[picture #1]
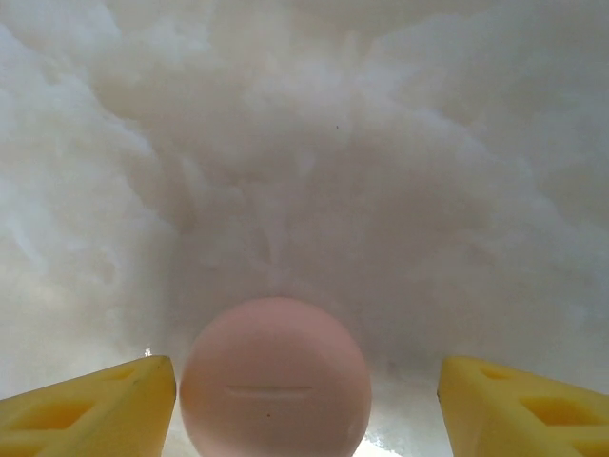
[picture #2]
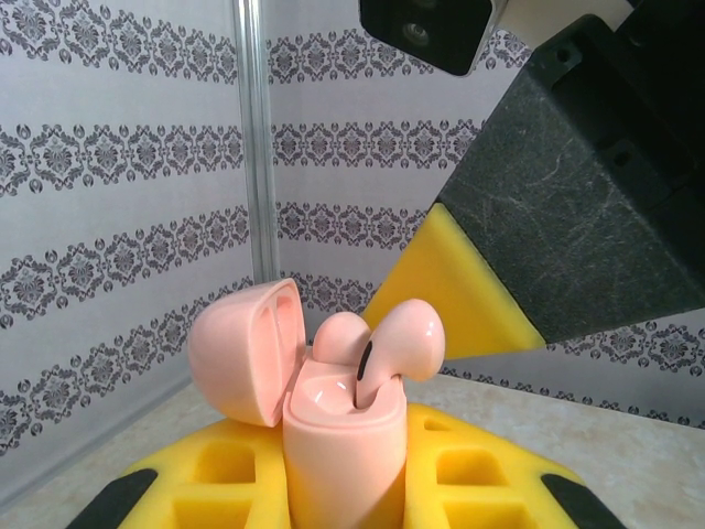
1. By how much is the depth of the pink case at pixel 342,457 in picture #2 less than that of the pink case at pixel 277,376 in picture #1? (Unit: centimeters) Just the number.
3
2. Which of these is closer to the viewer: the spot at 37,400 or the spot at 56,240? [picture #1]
spot at 37,400
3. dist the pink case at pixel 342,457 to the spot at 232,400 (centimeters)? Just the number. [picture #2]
2
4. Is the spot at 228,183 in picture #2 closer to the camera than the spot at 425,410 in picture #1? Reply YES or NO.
NO
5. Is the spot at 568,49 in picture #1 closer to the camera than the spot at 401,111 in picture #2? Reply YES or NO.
YES
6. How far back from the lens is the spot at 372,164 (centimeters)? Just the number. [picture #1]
10
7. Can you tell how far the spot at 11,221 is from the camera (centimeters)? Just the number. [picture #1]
11
